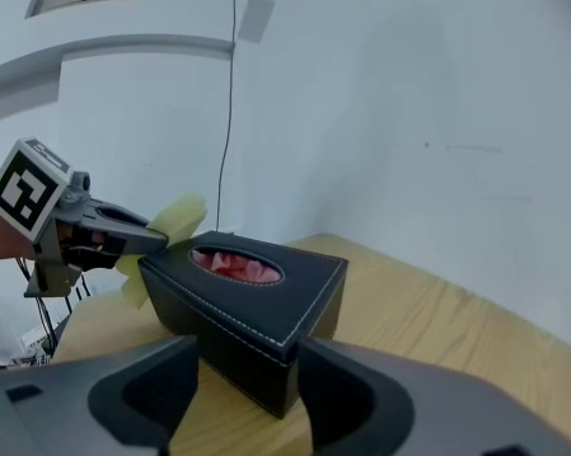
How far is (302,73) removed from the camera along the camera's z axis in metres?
0.512

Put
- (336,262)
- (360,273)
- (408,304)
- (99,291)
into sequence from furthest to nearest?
(99,291)
(360,273)
(408,304)
(336,262)

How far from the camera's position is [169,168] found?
617 mm

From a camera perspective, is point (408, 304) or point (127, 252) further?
point (408, 304)

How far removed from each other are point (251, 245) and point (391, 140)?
1.227ft

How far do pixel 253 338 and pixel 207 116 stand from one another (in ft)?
2.620

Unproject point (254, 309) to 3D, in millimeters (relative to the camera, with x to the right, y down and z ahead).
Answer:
(-18, 51, 112)

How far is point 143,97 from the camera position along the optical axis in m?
0.492

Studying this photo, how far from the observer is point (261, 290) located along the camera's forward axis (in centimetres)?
12.5

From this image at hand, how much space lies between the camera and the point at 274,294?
4.82 inches

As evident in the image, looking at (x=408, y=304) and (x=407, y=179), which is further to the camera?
(x=407, y=179)

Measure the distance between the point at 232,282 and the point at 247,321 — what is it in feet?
0.116

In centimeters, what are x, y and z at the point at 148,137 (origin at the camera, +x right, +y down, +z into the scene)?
(-47.3, -33.7, 54.2)

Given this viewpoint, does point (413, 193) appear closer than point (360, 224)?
Yes

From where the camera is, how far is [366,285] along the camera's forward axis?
31.0 cm

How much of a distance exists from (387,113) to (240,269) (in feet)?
1.396

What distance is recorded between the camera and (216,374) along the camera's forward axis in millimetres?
153

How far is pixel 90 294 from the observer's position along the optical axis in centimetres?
49.6

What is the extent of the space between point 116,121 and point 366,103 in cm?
76.0

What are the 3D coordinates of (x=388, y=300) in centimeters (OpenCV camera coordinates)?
(15.9, 10.6, 27.2)

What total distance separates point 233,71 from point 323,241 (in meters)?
0.764

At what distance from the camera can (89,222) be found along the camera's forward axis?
0.123m

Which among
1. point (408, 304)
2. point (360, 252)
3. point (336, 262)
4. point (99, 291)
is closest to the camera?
point (336, 262)
